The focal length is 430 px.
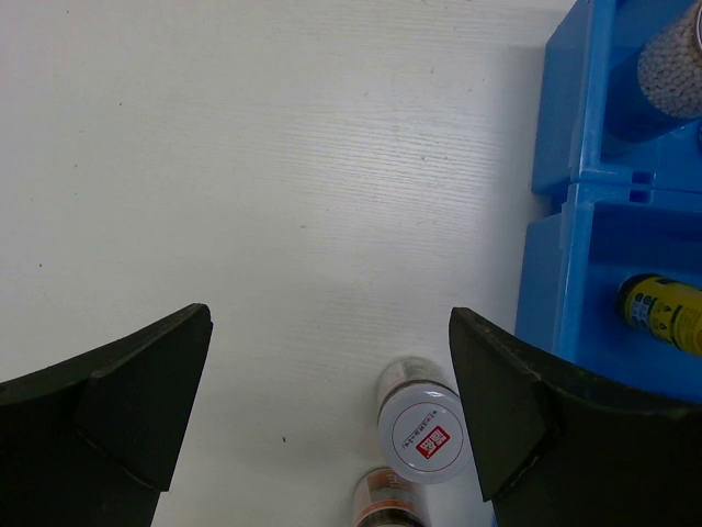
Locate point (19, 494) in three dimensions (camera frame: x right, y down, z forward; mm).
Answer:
(-51, 36, 68)

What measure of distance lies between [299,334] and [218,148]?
6.93 inches

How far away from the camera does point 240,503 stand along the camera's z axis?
0.378m

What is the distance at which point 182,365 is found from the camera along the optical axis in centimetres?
12.8

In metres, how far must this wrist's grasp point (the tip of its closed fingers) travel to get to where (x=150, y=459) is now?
0.068

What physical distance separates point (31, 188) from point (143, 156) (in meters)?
0.110

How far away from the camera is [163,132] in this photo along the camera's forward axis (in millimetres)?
378

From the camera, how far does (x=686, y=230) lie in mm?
298

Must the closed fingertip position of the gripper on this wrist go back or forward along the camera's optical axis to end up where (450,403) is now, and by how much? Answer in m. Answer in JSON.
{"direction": "forward", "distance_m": 0.121}

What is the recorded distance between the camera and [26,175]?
0.389 m

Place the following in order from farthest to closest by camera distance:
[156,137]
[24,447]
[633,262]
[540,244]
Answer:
[156,137] > [633,262] > [540,244] > [24,447]

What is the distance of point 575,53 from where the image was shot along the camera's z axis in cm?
26.9

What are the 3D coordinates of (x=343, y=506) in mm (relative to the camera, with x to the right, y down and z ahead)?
(1, 207, 371)

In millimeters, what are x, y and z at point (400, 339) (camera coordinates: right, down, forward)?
(49, 61, 366)

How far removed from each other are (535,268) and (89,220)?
379mm

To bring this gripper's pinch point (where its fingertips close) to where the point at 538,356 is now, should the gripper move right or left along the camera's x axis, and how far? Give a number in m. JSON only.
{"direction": "right", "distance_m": 0.050}

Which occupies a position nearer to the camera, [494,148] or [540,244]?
[540,244]

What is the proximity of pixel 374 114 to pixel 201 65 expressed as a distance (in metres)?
0.159

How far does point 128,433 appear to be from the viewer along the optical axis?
3.80 inches

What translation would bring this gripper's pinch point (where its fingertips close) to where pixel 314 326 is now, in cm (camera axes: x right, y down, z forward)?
(-1.9, 3.4, 22.2)

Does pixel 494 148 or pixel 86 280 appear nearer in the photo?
pixel 494 148

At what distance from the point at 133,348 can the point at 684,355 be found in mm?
412

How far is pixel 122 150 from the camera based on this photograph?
0.382 meters

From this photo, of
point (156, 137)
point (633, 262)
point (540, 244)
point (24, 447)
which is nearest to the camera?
point (24, 447)

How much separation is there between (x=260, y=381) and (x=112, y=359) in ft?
0.957

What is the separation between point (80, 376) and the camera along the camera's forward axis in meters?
0.085

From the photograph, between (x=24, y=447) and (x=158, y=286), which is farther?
(x=158, y=286)
